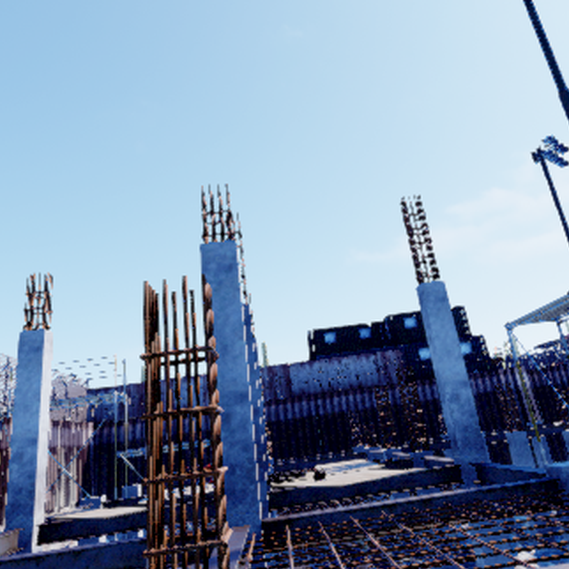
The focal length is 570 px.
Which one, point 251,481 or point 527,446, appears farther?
point 527,446

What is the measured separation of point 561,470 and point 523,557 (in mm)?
13823

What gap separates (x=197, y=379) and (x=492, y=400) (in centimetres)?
3705

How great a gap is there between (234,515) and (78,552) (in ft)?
7.36

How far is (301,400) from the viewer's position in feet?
126

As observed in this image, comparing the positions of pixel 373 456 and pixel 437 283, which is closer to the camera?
pixel 437 283

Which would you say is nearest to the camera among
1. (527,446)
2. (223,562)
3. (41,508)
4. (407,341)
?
(223,562)

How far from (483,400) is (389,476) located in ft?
90.7

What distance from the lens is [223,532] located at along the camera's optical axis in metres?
4.17

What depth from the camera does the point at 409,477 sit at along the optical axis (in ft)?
45.7

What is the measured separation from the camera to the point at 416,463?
1855 cm

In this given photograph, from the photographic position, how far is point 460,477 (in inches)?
549

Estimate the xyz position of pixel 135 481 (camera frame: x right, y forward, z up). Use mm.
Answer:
(-9000, 37253, -11321)

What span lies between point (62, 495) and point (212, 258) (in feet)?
87.3

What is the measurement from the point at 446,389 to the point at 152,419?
10968 mm

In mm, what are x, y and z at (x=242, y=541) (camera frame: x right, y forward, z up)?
(-482, 7328, -2871)

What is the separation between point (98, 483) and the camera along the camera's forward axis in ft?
122

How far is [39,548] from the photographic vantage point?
13.7 metres

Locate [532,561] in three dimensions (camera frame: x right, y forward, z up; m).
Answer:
(2.07, 5.27, -2.22)

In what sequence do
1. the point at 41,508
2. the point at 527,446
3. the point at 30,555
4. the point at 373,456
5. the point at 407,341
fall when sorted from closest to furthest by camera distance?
the point at 30,555 < the point at 41,508 < the point at 527,446 < the point at 373,456 < the point at 407,341

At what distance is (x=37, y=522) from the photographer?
13621mm

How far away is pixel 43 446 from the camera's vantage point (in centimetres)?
1403

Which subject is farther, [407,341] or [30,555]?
[407,341]
